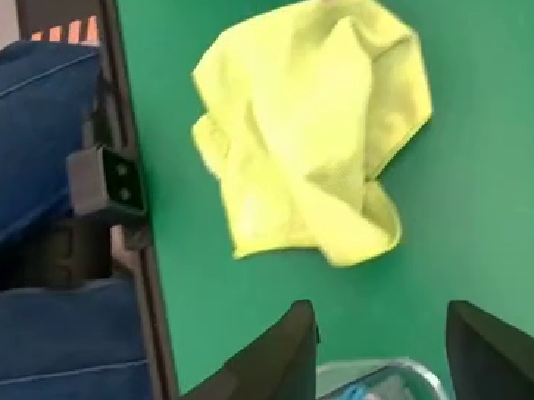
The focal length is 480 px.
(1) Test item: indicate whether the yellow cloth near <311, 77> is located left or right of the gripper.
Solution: left
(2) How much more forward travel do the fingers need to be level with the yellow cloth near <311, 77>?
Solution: 21.2 cm
